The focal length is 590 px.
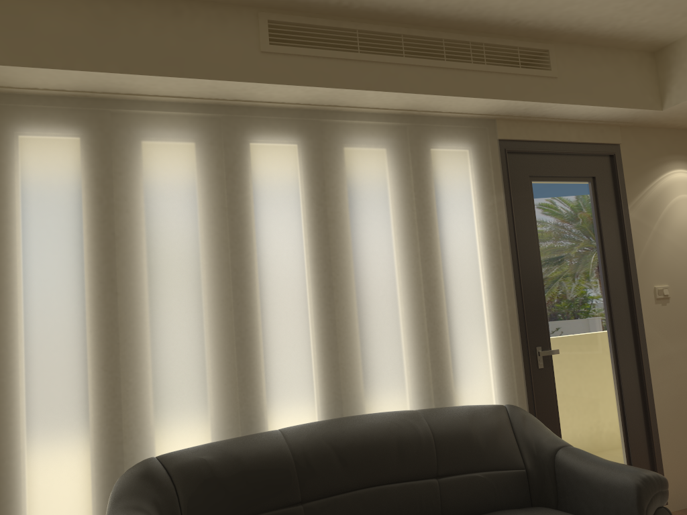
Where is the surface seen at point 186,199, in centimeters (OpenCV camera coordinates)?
(-80, -30, 303)

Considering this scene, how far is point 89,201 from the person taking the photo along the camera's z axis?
286cm

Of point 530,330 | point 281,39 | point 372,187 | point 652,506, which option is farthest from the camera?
point 530,330

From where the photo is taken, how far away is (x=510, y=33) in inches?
138

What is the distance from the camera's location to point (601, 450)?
12.5 ft

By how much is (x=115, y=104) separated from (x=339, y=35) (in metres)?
1.20

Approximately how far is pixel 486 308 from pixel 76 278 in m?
2.25

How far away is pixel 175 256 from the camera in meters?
2.97

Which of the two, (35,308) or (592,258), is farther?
(592,258)

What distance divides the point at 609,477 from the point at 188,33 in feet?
9.31

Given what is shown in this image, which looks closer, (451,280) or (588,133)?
(451,280)

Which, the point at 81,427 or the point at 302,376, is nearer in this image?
the point at 81,427

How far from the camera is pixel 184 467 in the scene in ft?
8.43

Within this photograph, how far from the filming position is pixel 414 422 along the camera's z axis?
2.95m

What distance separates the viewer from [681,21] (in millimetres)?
3526

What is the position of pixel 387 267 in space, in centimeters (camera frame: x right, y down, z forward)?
(25, 6, 337)

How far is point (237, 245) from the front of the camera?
3.08 metres

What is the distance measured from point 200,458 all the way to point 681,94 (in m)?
3.55

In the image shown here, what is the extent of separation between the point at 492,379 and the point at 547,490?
0.71 m

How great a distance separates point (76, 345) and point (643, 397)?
137 inches

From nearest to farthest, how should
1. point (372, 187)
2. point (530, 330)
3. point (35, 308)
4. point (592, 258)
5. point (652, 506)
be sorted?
point (652, 506), point (35, 308), point (372, 187), point (530, 330), point (592, 258)

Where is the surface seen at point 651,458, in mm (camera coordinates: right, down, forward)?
(2014, 1315, 3895)

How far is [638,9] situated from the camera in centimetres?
334
